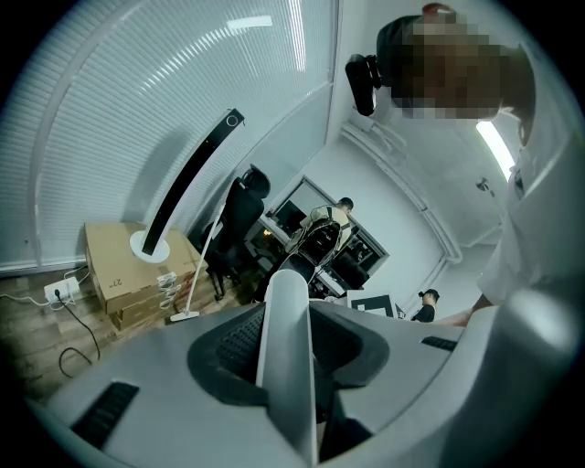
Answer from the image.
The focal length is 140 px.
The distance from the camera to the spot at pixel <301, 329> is 0.08 m.
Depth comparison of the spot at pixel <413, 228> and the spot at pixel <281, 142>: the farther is the spot at pixel <413, 228>.
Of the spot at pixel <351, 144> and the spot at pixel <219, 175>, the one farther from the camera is the spot at pixel <351, 144>.
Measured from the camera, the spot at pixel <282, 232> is 2.22 m away.
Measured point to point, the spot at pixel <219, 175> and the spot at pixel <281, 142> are 0.72 m apart.
